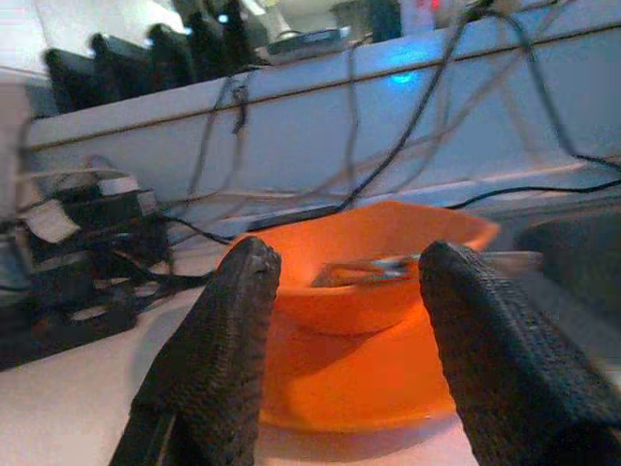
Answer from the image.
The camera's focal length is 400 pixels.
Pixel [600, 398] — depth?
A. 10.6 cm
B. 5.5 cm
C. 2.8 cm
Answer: B
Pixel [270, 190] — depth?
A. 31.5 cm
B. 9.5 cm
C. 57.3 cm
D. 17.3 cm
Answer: C
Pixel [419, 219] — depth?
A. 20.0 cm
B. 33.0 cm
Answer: B
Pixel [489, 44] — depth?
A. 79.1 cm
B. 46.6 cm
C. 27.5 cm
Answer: B
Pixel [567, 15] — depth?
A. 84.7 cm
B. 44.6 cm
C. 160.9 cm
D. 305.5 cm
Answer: B
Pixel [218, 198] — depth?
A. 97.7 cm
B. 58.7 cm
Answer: B
